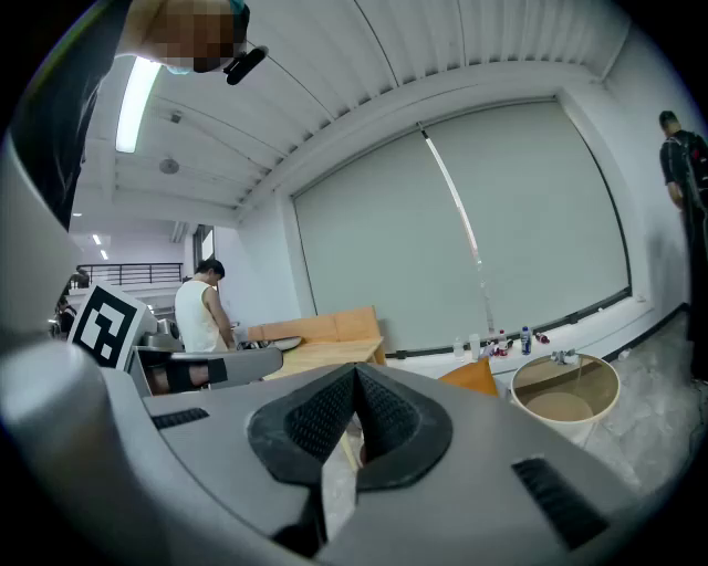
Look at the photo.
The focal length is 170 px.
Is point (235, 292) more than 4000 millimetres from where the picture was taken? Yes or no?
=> No
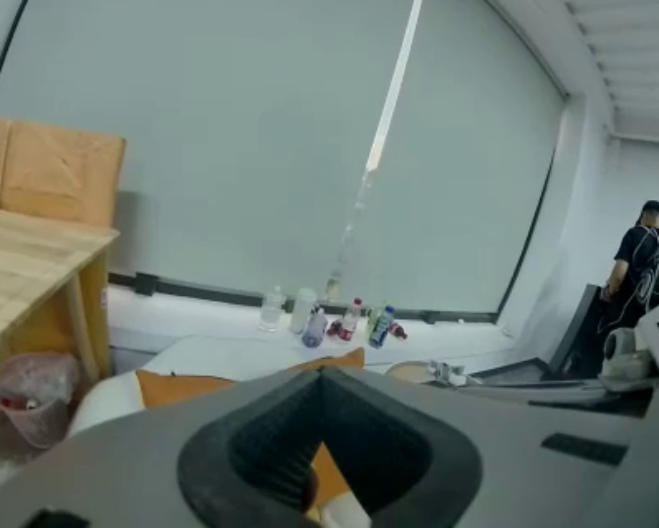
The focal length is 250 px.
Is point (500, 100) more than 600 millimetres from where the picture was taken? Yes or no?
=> Yes
